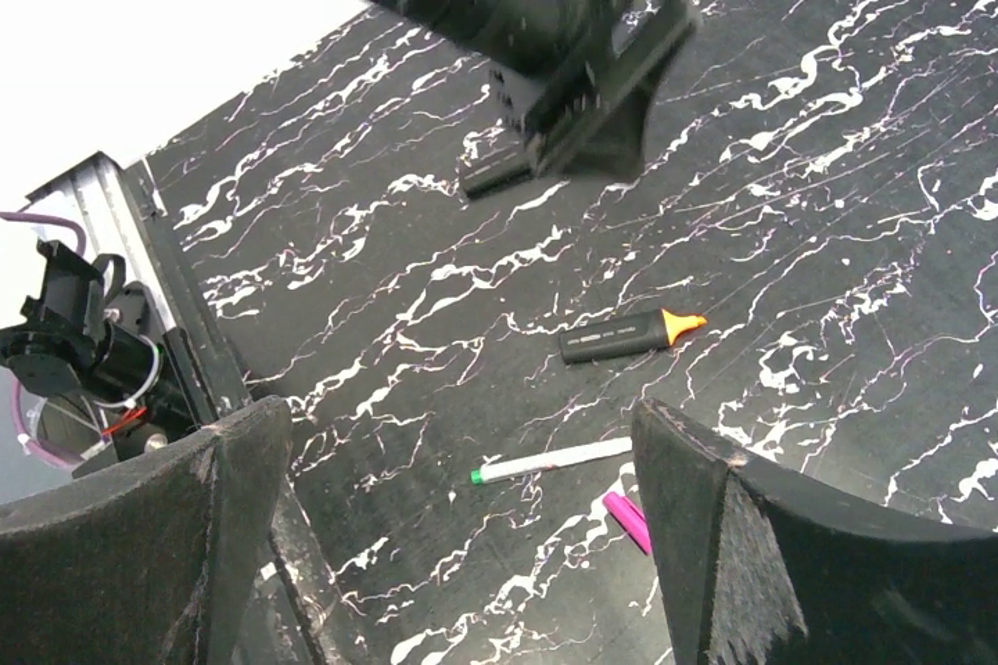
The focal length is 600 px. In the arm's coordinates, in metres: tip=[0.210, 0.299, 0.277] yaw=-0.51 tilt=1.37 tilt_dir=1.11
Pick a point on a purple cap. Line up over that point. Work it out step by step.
Purple cap: pixel (617, 504)
Where the gripper would land: (575, 558)
Gap right in the picture ~ 0.030 m
Gap up in the picture ~ 0.029 m
Picture right, in the arm's axes = (cos(yaw), sin(yaw)) = (cos(-0.51), sin(-0.51)) = (0.873, -0.488)
Picture up, in the arm's axes = (-sin(yaw), cos(yaw)) = (0.488, 0.873)
Move = gap right * picture right + gap up * picture up = 0.030 * (0.873, -0.488) + 0.029 * (0.488, 0.873) = (0.040, 0.011) m
New position = tip + move = (0.210, 0.299) + (0.040, 0.011) = (0.250, 0.310) m
Length of the move = sqrt(0.040**2 + 0.011**2) = 0.041 m
Lined up before the move (within 0.02 m)? 0.041 >= 0.02, so no
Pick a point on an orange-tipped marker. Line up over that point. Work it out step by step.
Orange-tipped marker: pixel (646, 331)
Where the gripper would land: (575, 558)
Gap right in the picture ~ 0.061 m
Gap up in the picture ~ 0.143 m
Picture right, in the arm's axes = (cos(yaw), sin(yaw)) = (cos(-0.51), sin(-0.51)) = (0.873, -0.488)
Picture up, in the arm's axes = (-sin(yaw), cos(yaw)) = (0.488, 0.873)
Move = gap right * picture right + gap up * picture up = 0.061 * (0.873, -0.488) + 0.143 * (0.488, 0.873) = (0.123, 0.095) m
New position = tip + move = (0.210, 0.299) + (0.123, 0.095) = (0.333, 0.394) m
Length of the move = sqrt(0.123**2 + 0.095**2) = 0.155 m
Lined up before the move (within 0.02 m)? 0.155 >= 0.02, so no
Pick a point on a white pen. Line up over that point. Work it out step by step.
White pen: pixel (560, 457)
Where the gripper would land: (575, 558)
Gap right in the picture ~ -0.005 m
Gap up in the picture ~ 0.062 m
Picture right, in the arm's axes = (cos(yaw), sin(yaw)) = (cos(-0.51), sin(-0.51)) = (0.873, -0.488)
Picture up, in the arm's axes = (-sin(yaw), cos(yaw)) = (0.488, 0.873)
Move = gap right * picture right + gap up * picture up = -0.005 * (0.873, -0.488) + 0.062 * (0.488, 0.873) = (0.026, 0.057) m
New position = tip + move = (0.210, 0.299) + (0.026, 0.057) = (0.236, 0.356) m
Length of the move = sqrt(0.026**2 + 0.057**2) = 0.063 m
Lined up before the move (within 0.02 m)? 0.063 >= 0.02, so no
